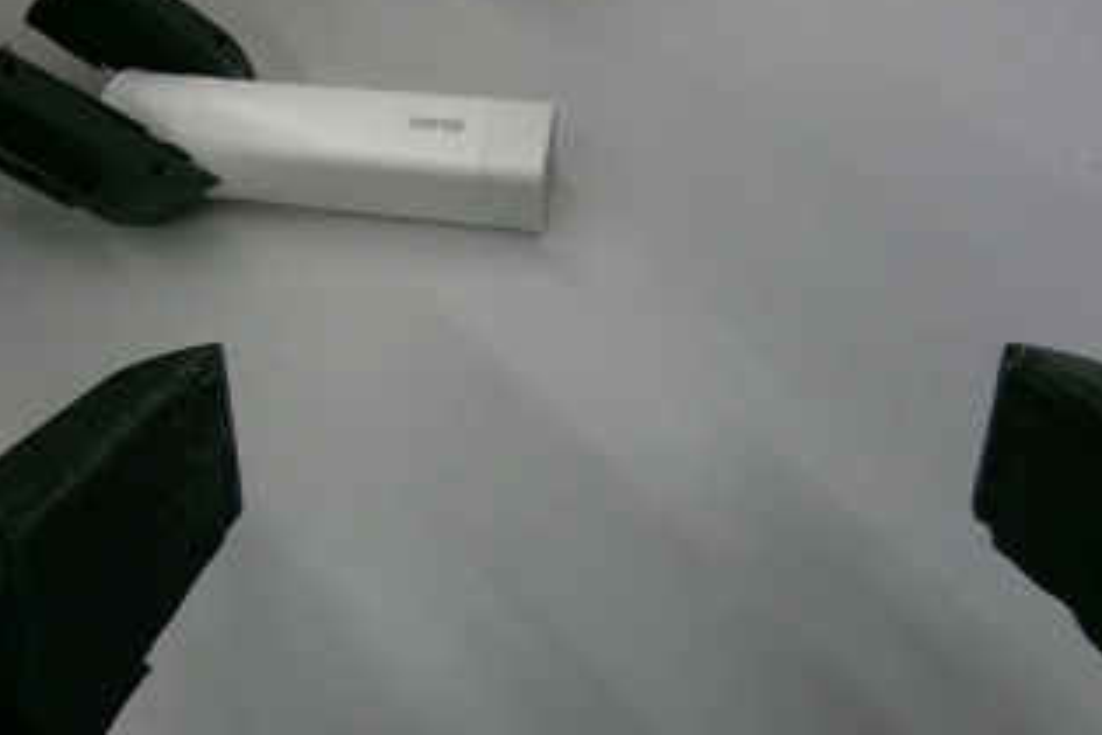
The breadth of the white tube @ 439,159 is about 2 cm.
